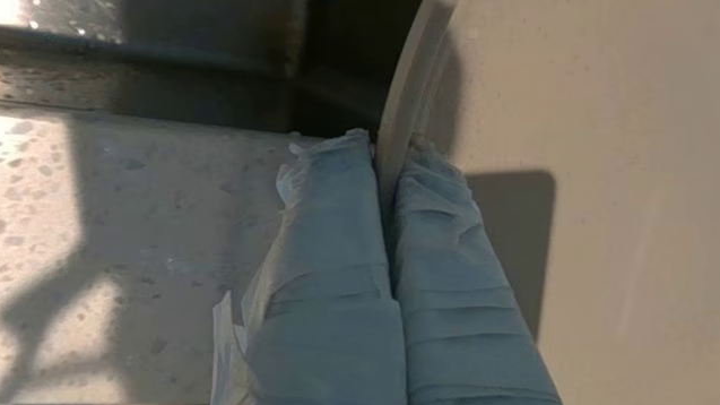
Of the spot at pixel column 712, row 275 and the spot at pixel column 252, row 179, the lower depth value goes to the spot at pixel column 712, row 275.
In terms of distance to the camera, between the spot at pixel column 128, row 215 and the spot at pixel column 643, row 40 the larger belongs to the spot at pixel column 128, row 215.
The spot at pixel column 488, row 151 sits 13.0 cm from the camera.
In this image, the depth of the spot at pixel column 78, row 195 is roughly 24.8 cm.
